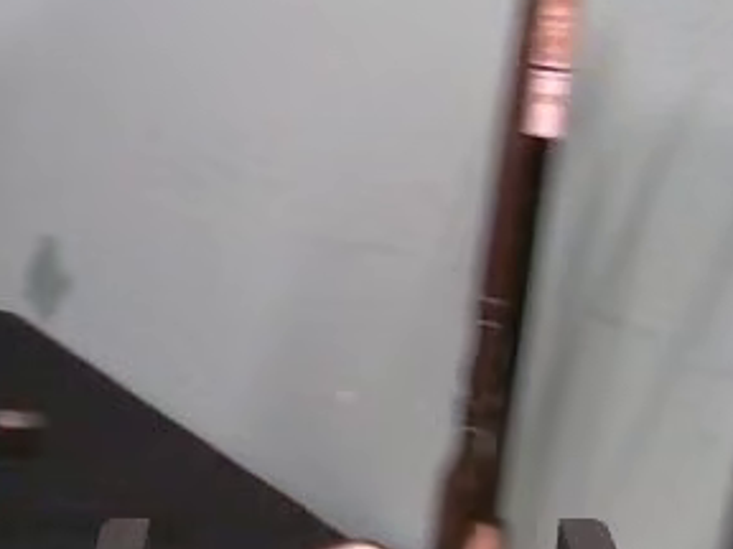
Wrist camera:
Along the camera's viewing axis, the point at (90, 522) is 55.5 centimetres out.
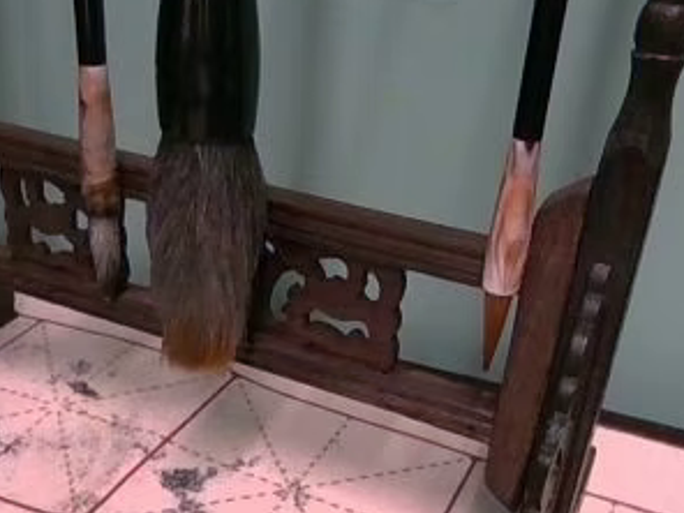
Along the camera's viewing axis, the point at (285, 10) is 35.9 centimetres out.
